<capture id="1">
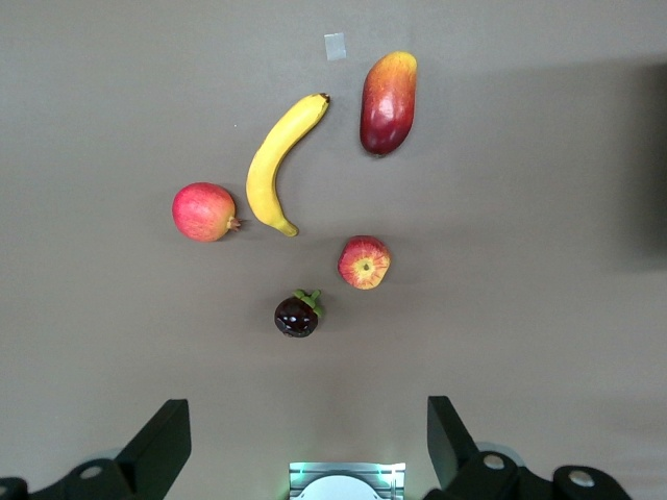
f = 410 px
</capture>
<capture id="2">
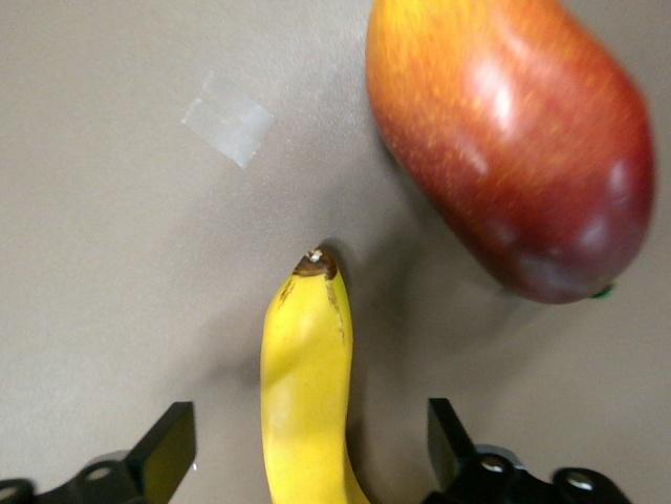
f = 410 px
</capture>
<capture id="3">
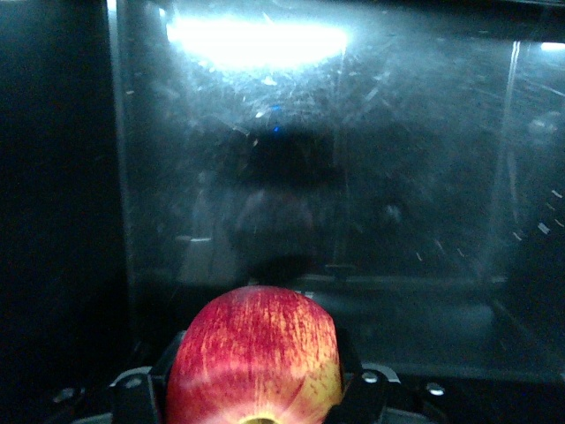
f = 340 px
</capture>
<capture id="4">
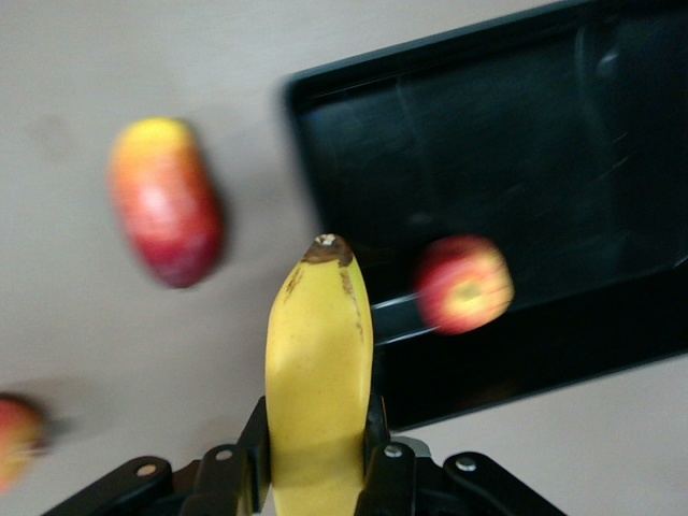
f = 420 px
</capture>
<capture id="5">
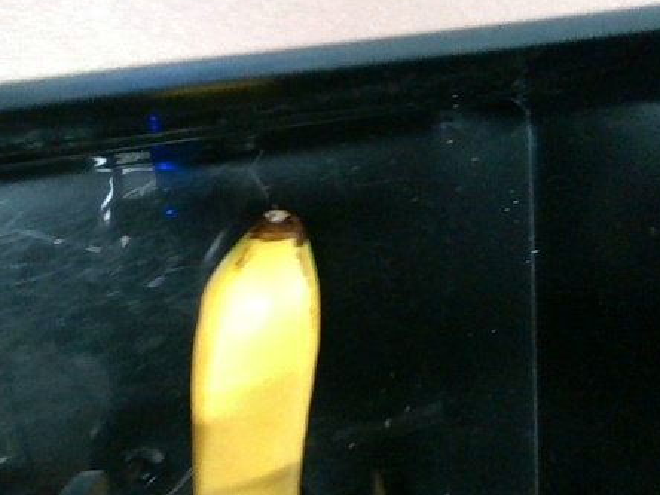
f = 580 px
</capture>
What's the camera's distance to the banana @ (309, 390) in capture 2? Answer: Approximately 14.9 centimeters
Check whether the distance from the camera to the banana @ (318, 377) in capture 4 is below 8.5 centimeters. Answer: No
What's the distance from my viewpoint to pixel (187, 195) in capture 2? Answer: Approximately 16.6 centimeters
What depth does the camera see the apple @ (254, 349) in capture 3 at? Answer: Approximately 11.4 centimeters
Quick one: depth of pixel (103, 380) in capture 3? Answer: Approximately 18.5 centimeters
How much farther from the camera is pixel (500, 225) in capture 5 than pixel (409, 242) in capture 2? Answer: 4.5 centimeters
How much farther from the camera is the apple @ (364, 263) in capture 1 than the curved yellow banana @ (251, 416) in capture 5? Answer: 35.2 centimeters
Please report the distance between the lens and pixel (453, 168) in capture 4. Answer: Approximately 33.4 centimeters
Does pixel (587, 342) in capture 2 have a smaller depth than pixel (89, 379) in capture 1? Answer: Yes
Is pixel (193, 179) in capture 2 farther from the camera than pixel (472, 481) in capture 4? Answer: Yes
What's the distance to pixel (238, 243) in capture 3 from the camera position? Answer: Approximately 19.8 centimeters
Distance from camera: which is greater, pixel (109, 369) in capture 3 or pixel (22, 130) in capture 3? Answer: Pixel (109, 369) in capture 3
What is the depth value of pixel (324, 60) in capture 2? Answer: Approximately 15.2 centimeters
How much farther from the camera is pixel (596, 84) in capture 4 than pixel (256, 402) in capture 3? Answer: 21.4 centimeters
